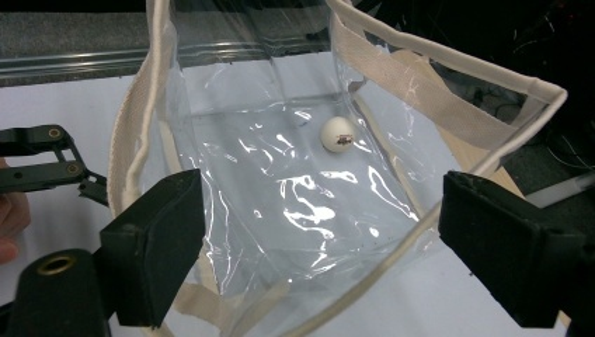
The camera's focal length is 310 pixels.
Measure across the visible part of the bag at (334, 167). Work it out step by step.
Actual size ≈ 18.6 cm
Endpoints: (110, 167), (497, 167)
Apparent size = 497 - 110 = 387 px
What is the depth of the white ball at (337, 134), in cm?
34.5
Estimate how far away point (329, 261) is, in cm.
30.0
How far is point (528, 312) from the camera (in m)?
0.07
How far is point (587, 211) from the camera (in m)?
1.28
